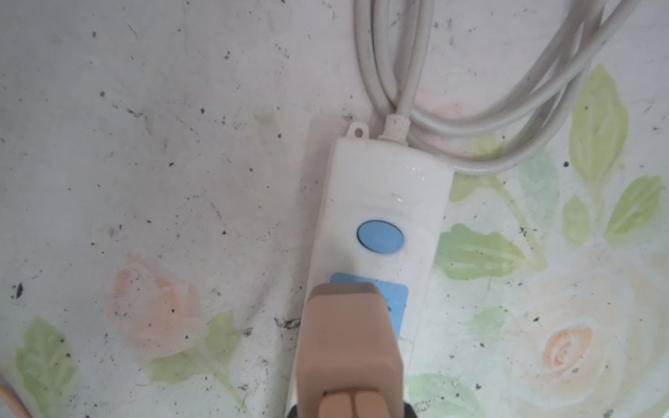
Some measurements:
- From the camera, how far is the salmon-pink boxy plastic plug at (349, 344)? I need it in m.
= 0.077
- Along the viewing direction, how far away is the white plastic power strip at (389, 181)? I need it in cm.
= 13.1
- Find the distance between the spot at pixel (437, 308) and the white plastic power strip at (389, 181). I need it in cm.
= 7.3
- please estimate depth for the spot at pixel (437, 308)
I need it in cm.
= 15.8
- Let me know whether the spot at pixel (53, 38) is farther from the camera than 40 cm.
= No.
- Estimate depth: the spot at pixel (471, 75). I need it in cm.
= 15.2
